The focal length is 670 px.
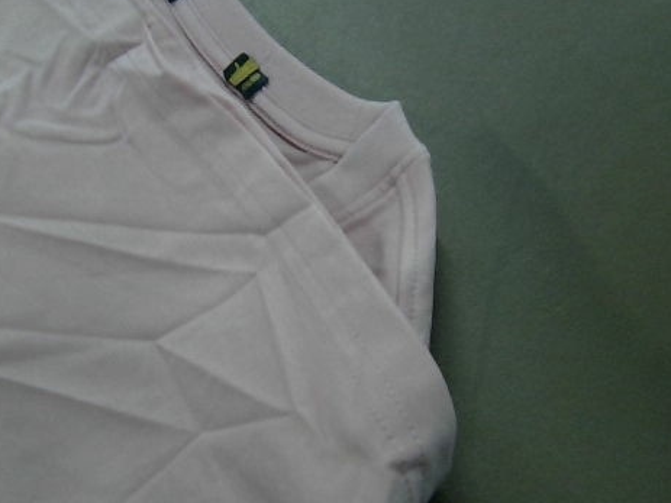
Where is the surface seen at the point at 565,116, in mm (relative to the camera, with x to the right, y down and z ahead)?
(85, -50, 256)

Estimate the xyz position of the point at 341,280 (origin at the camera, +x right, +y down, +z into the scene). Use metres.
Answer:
(0.002, 0.010, 0.229)

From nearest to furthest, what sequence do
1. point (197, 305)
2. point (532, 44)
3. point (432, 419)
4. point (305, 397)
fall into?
point (432, 419), point (305, 397), point (197, 305), point (532, 44)

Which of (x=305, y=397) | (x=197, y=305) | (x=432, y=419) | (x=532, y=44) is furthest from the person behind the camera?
(x=532, y=44)

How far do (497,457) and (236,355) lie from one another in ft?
0.309

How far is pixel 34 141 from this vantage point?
269mm

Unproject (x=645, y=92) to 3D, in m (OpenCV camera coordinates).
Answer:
(0.114, -0.059, 0.257)

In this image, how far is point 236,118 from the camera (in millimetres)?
265

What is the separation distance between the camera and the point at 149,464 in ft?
0.752

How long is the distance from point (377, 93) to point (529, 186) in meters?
0.068

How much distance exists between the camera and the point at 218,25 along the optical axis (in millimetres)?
279

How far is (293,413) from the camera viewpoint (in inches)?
8.67

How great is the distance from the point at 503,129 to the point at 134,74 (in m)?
0.149

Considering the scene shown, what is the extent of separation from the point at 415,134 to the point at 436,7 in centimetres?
5.5

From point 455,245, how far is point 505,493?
0.086 m

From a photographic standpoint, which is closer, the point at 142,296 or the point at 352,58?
the point at 142,296

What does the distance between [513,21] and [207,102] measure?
0.408 ft

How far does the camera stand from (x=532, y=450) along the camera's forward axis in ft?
0.735

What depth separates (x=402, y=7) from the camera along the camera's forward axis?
0.275m

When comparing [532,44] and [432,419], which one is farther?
[532,44]

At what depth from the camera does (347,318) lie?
0.729ft

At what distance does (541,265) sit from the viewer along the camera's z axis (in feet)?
0.791

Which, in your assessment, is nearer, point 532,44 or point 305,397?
point 305,397
